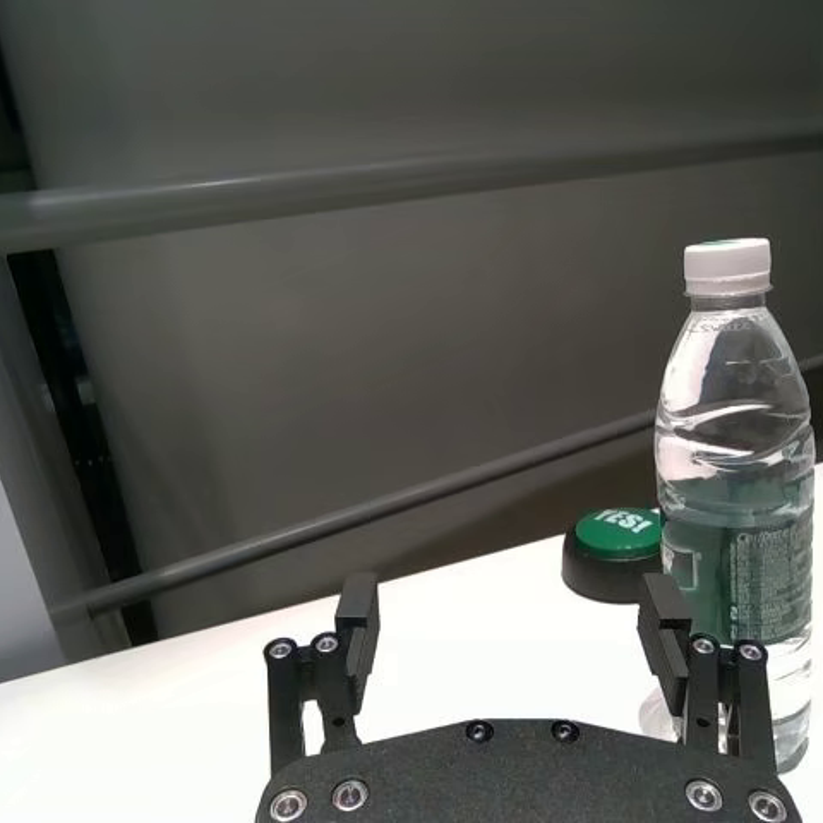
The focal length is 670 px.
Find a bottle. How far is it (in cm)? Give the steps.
Pixel: (732, 420)
Opposite edges: (660, 504), (811, 504)
Span in the image = 811 - 660 = 151 px
Actual span: about 5.8 cm
Distance from the camera = focal length * actual span / span in the image = 670 * 5.8 / 151 = 25.7 cm
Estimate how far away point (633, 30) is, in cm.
99.4
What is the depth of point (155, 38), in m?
0.747
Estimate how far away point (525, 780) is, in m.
0.097
